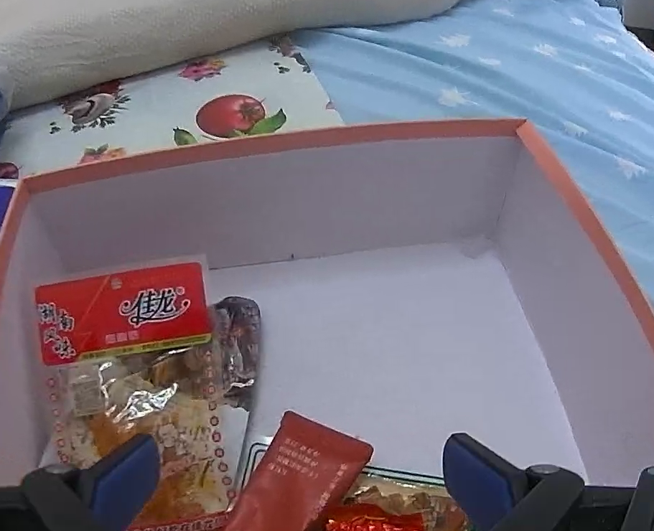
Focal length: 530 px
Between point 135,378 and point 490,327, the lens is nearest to point 135,378.
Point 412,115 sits 50.9 centimetres from the camera.
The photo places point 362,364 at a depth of 34.8 centimetres.
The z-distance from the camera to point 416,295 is 38.4 centimetres.
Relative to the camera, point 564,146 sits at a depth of 49.0 centimetres.
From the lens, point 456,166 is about 35.6 centimetres away.
